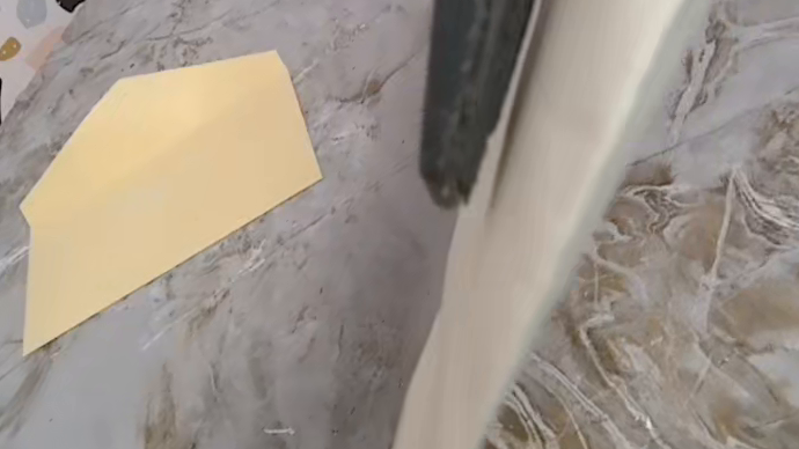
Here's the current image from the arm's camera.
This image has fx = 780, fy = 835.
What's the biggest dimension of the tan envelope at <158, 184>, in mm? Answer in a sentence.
The estimated length of the tan envelope at <158, 184> is 217 millimeters.
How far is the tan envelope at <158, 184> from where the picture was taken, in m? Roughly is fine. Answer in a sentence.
From where the picture was taken, the tan envelope at <158, 184> is about 0.54 meters away.
